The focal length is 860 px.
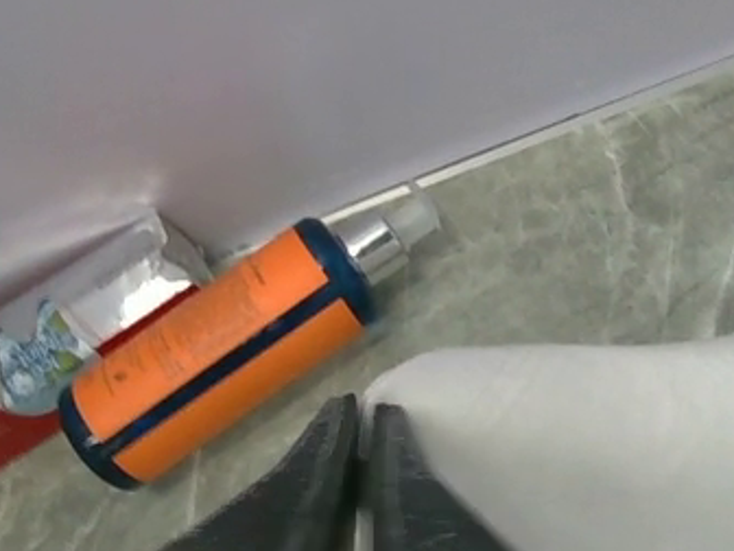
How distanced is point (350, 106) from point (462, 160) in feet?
0.267

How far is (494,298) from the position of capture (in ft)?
1.264

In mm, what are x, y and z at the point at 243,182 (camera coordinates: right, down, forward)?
(-55, -41, 387)

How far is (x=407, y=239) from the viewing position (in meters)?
0.380

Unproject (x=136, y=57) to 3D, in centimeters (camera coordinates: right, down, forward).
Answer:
(-7.9, -7.4, 30.1)

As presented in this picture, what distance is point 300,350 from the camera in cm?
36.1

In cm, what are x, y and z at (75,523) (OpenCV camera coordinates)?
(-13.5, 11.5, 39.5)

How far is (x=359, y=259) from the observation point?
0.370m

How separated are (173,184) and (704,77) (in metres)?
0.250

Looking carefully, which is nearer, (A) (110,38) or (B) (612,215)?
(A) (110,38)

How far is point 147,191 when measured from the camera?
1.226ft

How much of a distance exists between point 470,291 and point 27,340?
20.2 cm

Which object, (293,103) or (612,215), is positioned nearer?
(293,103)

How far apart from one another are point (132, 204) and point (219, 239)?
5.5cm

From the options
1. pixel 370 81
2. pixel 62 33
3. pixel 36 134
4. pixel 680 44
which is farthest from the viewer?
pixel 680 44

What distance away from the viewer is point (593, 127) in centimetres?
40.6

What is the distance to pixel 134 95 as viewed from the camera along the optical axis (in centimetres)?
31.6

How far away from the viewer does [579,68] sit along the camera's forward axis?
378 millimetres

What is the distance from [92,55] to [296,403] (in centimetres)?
17.4

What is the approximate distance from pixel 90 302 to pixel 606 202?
23.8cm

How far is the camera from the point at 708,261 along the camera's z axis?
1.201ft

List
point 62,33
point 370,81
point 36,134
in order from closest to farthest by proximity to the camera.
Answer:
point 62,33, point 36,134, point 370,81

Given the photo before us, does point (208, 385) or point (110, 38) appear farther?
point (208, 385)
